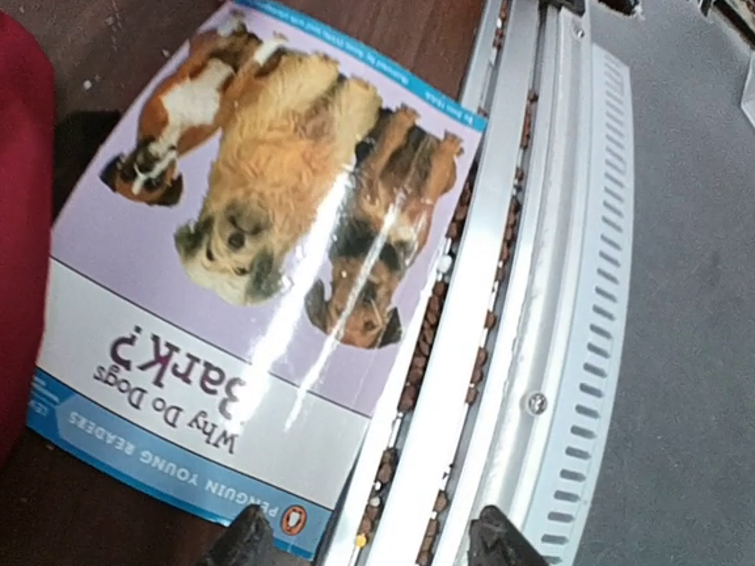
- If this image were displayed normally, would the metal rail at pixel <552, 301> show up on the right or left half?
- Right.
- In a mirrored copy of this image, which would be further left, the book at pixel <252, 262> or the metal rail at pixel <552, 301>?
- The metal rail.
